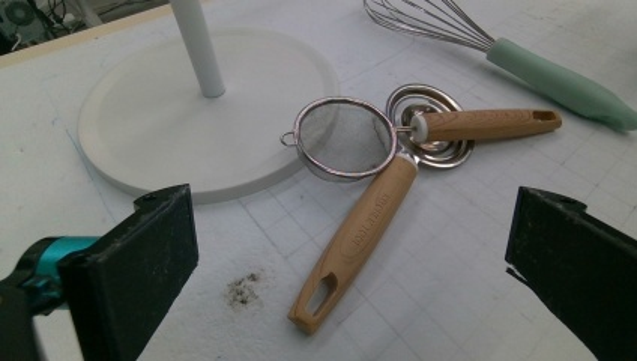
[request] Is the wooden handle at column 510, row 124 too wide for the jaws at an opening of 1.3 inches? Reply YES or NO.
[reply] NO
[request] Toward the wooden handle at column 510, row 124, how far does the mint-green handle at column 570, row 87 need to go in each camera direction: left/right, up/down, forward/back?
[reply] left by 2.5 inches / down by 1.3 inches / back by 1.0 inches
